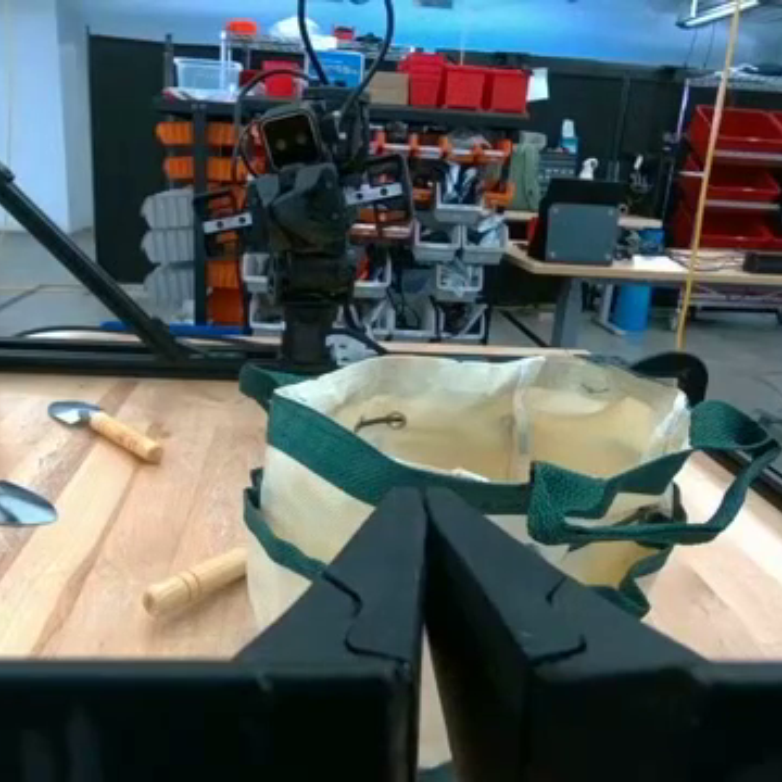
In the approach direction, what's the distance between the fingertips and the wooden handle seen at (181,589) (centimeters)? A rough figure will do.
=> 22
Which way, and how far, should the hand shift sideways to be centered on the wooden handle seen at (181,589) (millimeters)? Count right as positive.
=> -99
